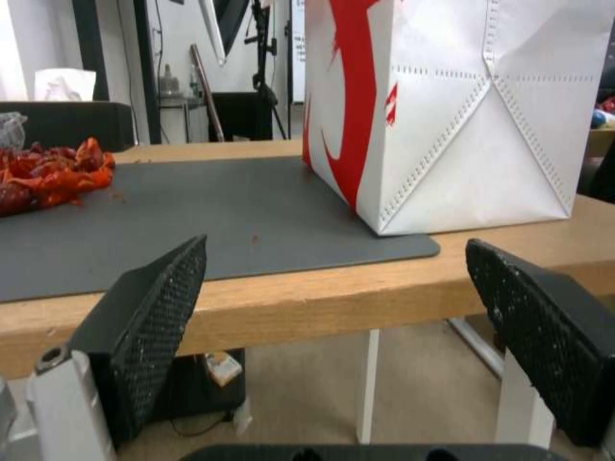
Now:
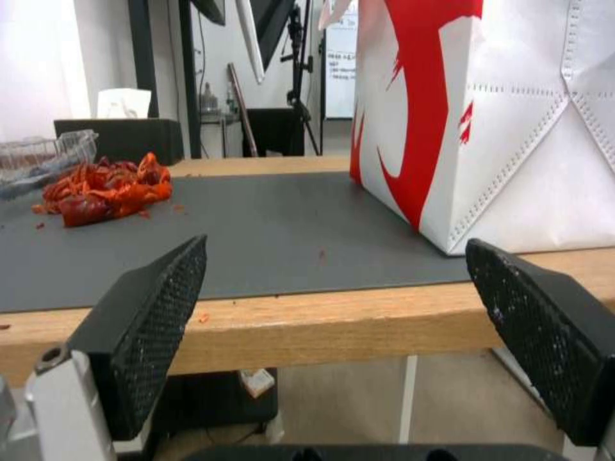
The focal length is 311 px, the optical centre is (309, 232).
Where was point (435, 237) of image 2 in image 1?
[368, 218]
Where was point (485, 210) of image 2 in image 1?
[413, 191]
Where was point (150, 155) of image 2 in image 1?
[90, 140]
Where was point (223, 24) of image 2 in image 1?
[181, 2]
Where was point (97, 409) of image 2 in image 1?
on the gripper
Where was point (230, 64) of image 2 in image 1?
[193, 46]
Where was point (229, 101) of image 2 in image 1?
[192, 84]
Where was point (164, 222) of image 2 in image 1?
[99, 211]
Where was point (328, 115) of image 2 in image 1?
[295, 99]
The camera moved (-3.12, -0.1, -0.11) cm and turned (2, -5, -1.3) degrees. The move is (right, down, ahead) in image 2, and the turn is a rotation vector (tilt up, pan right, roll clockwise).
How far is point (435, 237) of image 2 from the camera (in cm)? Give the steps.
Match in image 1: (368, 218)
Lens distortion: small
Without the rotation = (368, 218) rotated by (-2, 5, 1.3) degrees = (397, 230)
Parallax in x = 397 - 435 = -38 px
Pixels from centre = 397 - 309 = 88 px
Depth = (focal length · move right - pixels from centre · move ahead) / parallax = (311 · (-3.12) - 88 · (-0.11)) / (-38) = (-970.32 - (-9.68)) / (-38) = -960.64 / (-38) = 25.3 cm
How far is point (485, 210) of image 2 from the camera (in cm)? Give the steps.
Match in image 1: (413, 191)
Lens distortion: small, but non-square pixels can throw off triangulation
Depth by eye ≈ 23.0 cm
